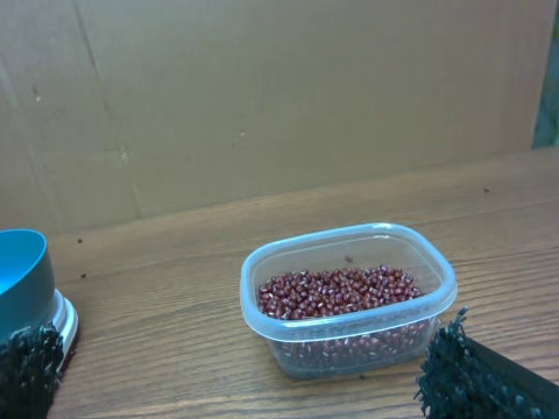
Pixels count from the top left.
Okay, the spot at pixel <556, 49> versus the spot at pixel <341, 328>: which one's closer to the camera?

the spot at pixel <341, 328>

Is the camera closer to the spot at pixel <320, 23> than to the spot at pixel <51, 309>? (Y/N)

N

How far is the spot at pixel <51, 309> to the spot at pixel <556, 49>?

75.5 centimetres

